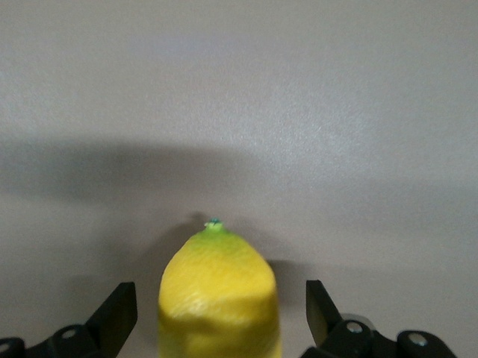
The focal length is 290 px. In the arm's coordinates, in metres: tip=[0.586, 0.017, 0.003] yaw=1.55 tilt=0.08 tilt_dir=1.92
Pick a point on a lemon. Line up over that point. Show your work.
Lemon: at (217, 294)
Spot straight below the gripper: (221, 285)
Gap right in the image ≈ -0.001 m
Gap up in the image ≈ 0.019 m (measured in the arm's xy plane; from this camera angle, the point appears below the landing spot)
Image right, in the arm's axes = (cos(yaw), sin(yaw)) = (cos(1.55), sin(1.55)) = (0.021, 1.000)
Image up, in the arm's axes = (-sin(yaw), cos(yaw)) = (-1.000, 0.021)
Move = gap right × image right + gap up × image up = -0.001 × (0.021, 1.000) + 0.019 × (-1.000, 0.021) = (-0.019, -0.001) m
Goal = tip + move = (0.586, 0.017) + (-0.019, -0.001) = (0.567, 0.016) m
Distance to move = √((-0.019)² + (-0.001)²) = 0.019 m
Lined up to begin with (within 0.02 m)? 0.019 < 0.02, so yes
